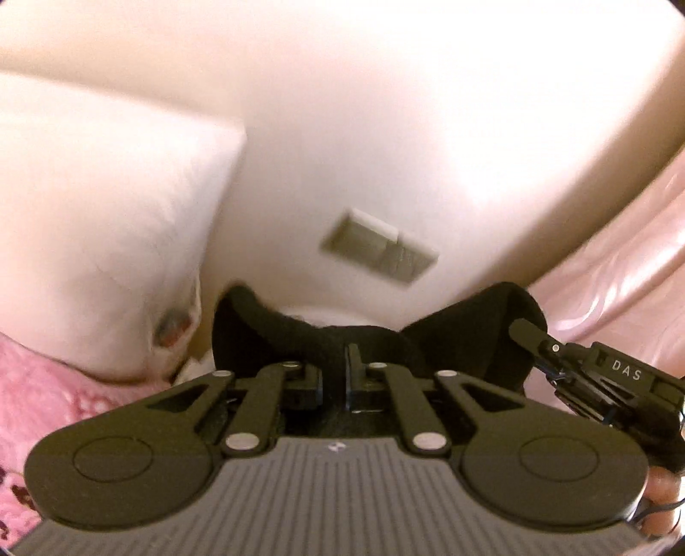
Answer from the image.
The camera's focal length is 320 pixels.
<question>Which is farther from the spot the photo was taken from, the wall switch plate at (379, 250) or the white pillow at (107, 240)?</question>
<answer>the wall switch plate</answer>
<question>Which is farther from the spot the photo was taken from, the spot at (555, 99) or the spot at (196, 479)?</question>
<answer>the spot at (555, 99)</answer>
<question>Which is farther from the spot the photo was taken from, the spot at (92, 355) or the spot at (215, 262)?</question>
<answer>the spot at (215, 262)</answer>
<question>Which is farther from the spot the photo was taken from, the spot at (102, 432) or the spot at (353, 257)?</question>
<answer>the spot at (353, 257)</answer>
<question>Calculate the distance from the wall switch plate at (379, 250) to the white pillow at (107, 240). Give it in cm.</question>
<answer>36.0 centimetres</answer>
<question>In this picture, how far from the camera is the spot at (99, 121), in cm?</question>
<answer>19.2 centimetres</answer>
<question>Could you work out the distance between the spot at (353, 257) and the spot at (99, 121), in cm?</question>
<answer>38.3 centimetres</answer>
